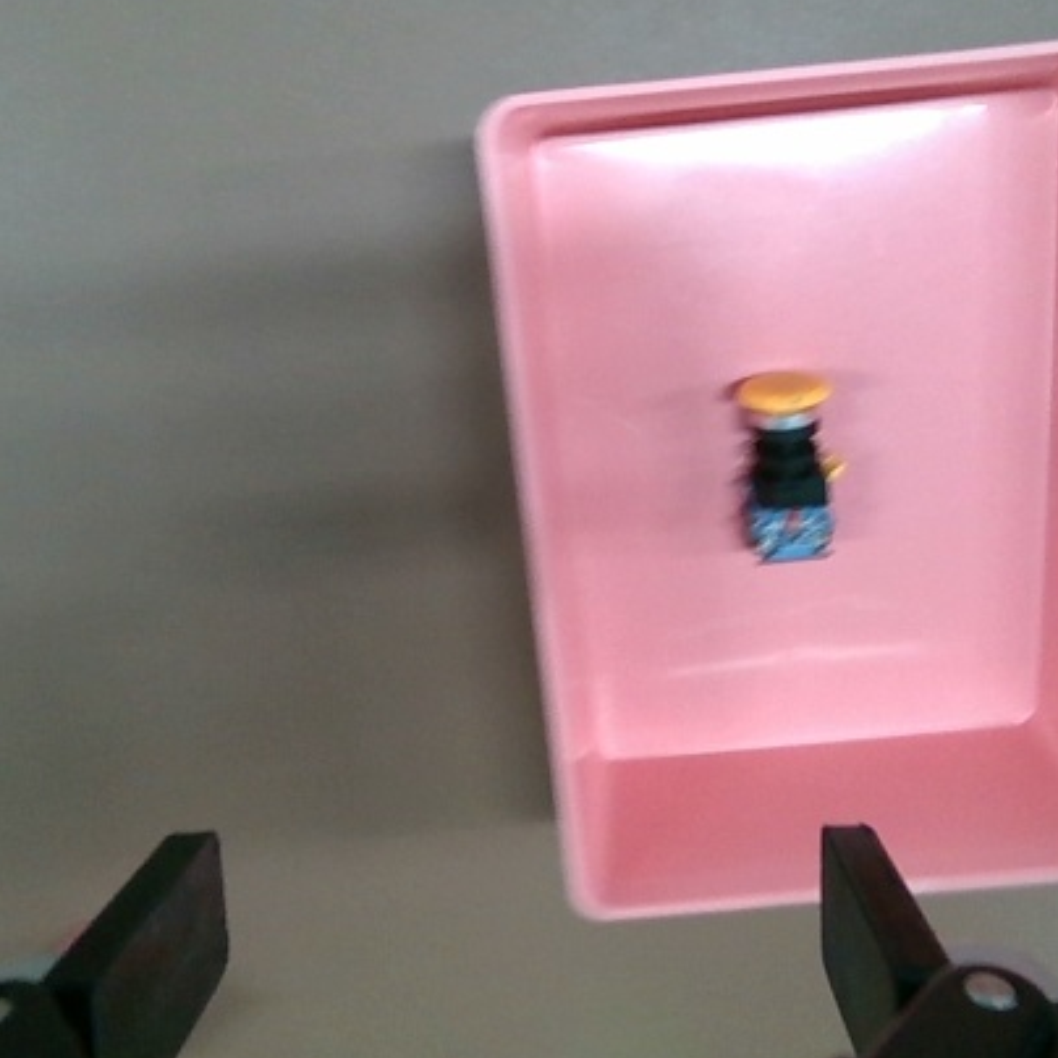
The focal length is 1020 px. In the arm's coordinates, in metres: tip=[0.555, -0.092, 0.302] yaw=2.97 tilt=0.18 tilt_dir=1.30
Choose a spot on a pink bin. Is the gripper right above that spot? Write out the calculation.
Pink bin: pixel (970, 237)
Where the gripper would land: (570, 411)
Error right in the picture ≈ 0.172 m
Error up in the picture ≈ 0.075 m
Picture right, in the arm's axes = (cos(yaw), sin(yaw)) = (cos(2.97), sin(2.97)) = (-0.985, 0.171)
Picture up, in the arm's axes = (-sin(yaw), cos(yaw)) = (-0.171, -0.985)
Move = error right · picture right + error up · picture up = 0.172 · (-0.985, 0.171) + 0.075 · (-0.171, -0.985) = (-0.182, -0.044) m
Target = tip + move = (0.555, -0.092) + (-0.182, -0.044) = (0.373, -0.136) m
Length of the move = √((-0.182)² + (-0.044)²) = 0.187 m
Lined up (within 0.02 m)? 0.187 ≥ 0.02, so no
